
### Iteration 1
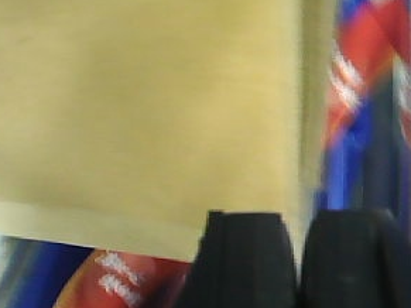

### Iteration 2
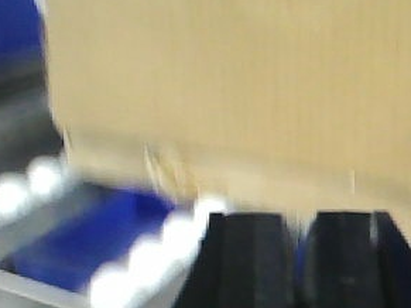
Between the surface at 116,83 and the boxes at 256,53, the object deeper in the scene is the surface at 116,83.
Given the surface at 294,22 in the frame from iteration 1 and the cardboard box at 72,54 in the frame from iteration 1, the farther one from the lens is the cardboard box at 72,54 in the frame from iteration 1.
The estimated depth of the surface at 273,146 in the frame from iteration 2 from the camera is 43.5 cm.
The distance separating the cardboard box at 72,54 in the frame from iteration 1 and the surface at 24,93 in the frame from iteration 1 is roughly 3.1 cm.
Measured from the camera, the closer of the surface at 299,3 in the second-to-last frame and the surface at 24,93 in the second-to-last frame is the surface at 299,3 in the second-to-last frame.
